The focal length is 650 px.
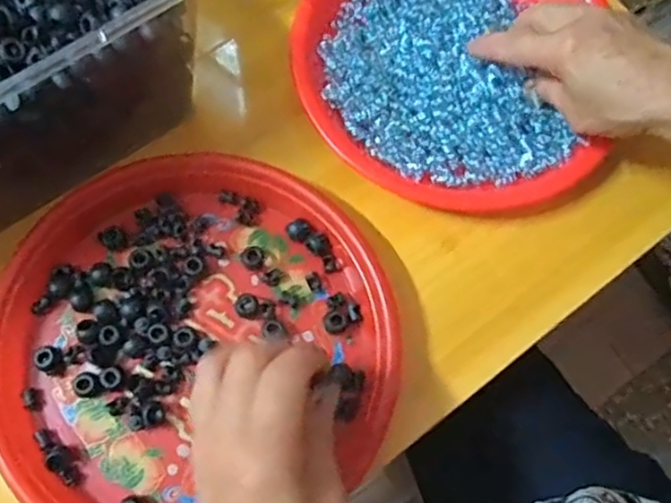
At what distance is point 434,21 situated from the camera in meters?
0.47

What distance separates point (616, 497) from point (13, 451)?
13.28 inches

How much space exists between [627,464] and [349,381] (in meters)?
0.25

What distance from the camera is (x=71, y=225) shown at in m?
0.40

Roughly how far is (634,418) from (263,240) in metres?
0.76

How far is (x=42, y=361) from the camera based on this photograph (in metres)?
0.38

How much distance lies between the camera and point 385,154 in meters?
0.44

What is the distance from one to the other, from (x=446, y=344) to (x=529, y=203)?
0.355 ft

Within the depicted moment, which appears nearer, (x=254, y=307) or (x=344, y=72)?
(x=254, y=307)

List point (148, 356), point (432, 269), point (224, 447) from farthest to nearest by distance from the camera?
point (432, 269) > point (148, 356) > point (224, 447)

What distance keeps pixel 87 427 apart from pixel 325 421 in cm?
16.4

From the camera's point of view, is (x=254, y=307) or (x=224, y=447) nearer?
(x=224, y=447)

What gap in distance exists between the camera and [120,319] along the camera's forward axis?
1.270 ft

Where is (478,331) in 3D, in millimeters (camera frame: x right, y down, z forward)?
(92, 52, 424)

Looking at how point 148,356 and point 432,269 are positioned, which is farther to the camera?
point 432,269

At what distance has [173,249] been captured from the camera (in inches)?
16.07

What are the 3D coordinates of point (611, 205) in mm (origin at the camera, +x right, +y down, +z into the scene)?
(187, -31, 451)

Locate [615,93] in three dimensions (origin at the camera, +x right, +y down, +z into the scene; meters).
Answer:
(0.159, -0.090, 0.378)

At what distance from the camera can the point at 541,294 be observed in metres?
0.43

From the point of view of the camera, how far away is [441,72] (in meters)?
0.45

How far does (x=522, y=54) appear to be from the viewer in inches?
15.94

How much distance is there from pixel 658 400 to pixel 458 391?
68.8cm

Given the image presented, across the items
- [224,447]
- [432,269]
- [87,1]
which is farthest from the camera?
[432,269]
